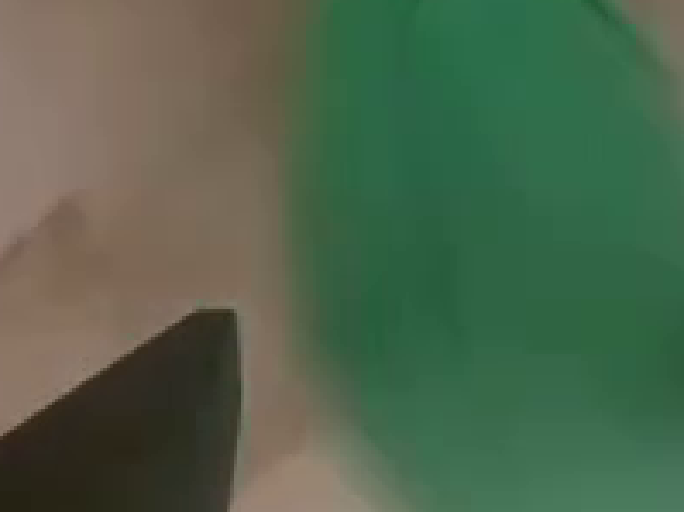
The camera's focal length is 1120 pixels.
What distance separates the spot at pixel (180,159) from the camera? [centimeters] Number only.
13.5

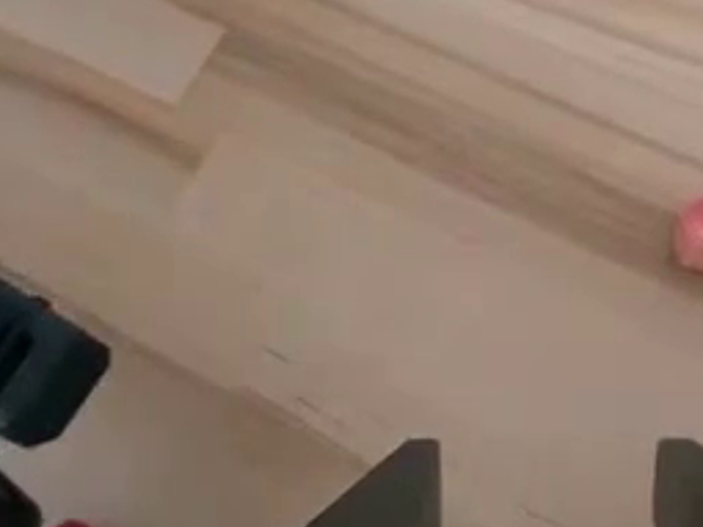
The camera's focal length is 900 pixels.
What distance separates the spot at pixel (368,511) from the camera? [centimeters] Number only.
8.3

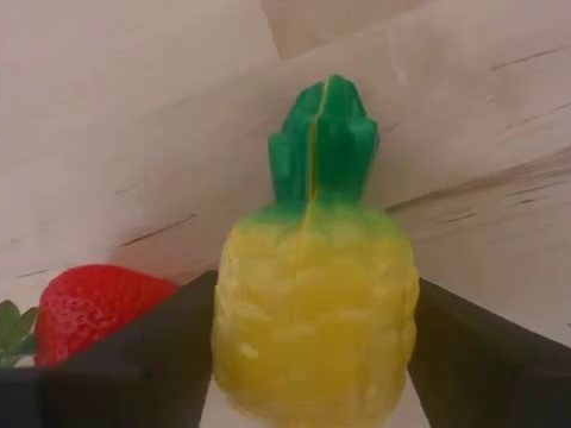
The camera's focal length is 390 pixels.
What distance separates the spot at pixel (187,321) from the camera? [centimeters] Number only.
7.4

